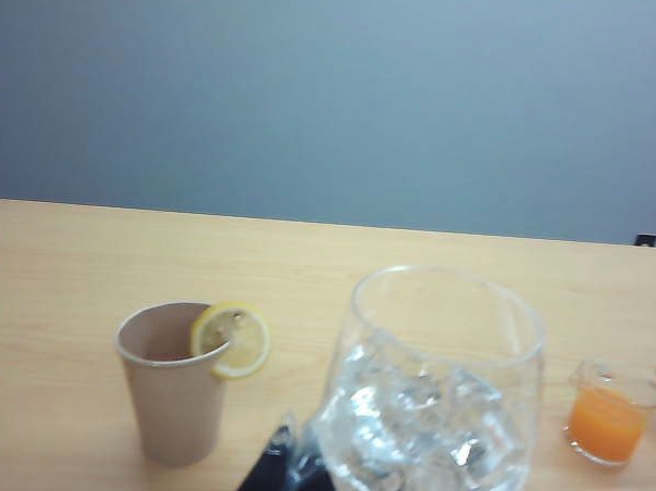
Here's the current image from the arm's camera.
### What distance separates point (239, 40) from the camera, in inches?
62.4 in

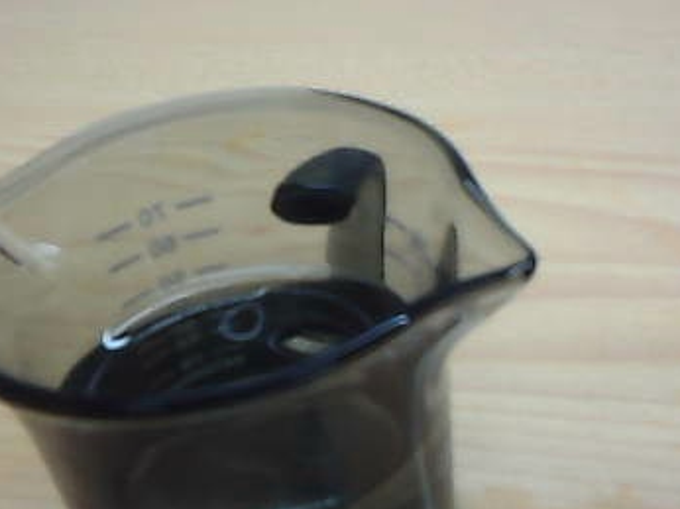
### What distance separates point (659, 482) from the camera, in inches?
5.3 in

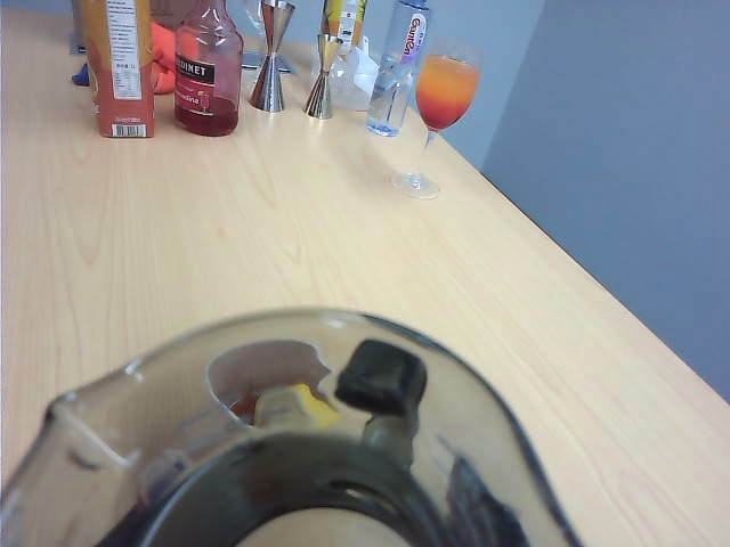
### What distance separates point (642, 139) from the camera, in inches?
67.0 in

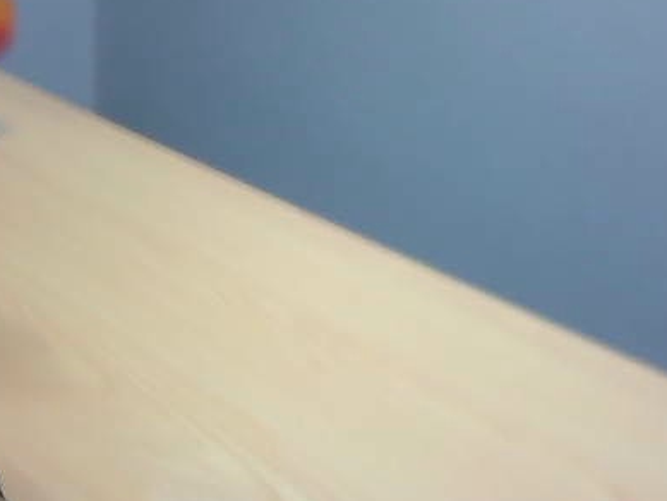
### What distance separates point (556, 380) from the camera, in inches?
27.4 in

